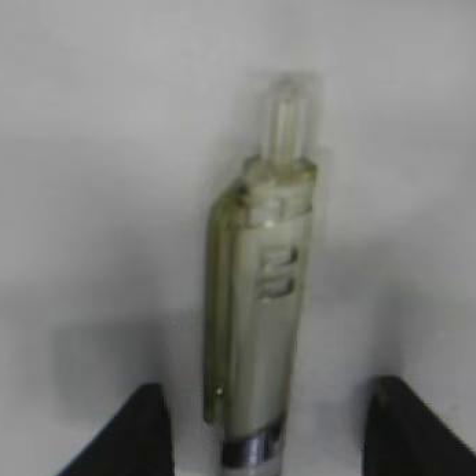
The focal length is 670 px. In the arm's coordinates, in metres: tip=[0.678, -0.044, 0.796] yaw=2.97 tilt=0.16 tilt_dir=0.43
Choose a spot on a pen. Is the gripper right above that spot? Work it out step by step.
Pen: pixel (257, 369)
Going straight down, the gripper lands at: (264, 401)
Offset right in the image ~ 0.001 m
Offset up in the image ~ 0.014 m
Image right, in the arm's axes = (cos(yaw), sin(yaw)) = (cos(2.97), sin(2.97)) = (-0.985, 0.171)
Image up, in the arm's axes = (-sin(yaw), cos(yaw)) = (-0.171, -0.985)
Move = offset right * image right + offset up * image up = 0.001 * (-0.985, 0.171) + 0.014 * (-0.171, -0.985) = (-0.003, -0.014) m
Target = tip + move = (0.678, -0.044) + (-0.003, -0.014) = (0.675, -0.058) m
Distance to move = sqrt((-0.003)**2 + (-0.014)**2) = 0.014 m
Lined up (within 0.02 m)? 0.014 < 0.02, so yes
